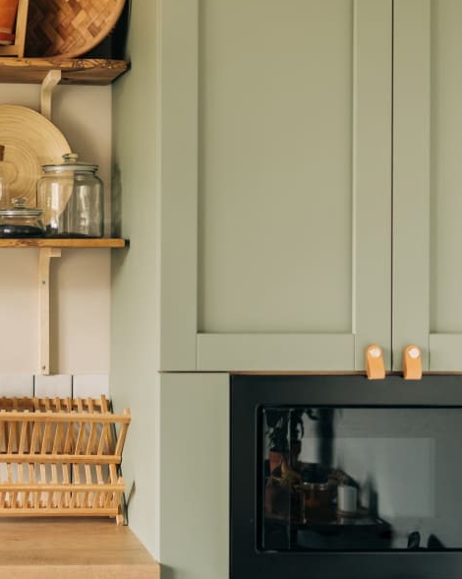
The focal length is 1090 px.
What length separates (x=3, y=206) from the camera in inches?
91.4

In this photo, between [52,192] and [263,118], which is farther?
[52,192]

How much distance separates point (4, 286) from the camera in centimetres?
247

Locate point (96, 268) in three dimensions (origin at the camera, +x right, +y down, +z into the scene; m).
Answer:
(-0.31, -0.05, 2.51)

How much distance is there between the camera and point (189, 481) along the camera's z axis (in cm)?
188

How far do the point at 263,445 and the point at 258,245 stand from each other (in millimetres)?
348

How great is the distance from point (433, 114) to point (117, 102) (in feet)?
2.58

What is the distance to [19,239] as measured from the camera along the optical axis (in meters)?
2.21

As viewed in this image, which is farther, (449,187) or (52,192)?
(52,192)

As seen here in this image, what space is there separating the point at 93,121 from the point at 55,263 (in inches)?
13.3

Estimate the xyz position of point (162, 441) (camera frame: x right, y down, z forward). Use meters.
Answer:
(-0.12, 0.26, 1.87)

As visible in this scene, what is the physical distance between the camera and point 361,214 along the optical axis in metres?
1.91

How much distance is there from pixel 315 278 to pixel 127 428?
0.54 m

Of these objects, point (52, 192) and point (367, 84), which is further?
point (52, 192)

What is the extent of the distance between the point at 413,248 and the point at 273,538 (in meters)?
0.56

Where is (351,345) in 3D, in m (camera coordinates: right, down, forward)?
(0.21, 0.10, 1.91)

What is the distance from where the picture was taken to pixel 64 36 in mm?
2340

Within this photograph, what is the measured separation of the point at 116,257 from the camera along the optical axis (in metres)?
2.42

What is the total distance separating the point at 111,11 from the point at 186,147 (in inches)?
21.4

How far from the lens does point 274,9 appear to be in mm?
1889

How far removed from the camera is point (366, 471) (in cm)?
194
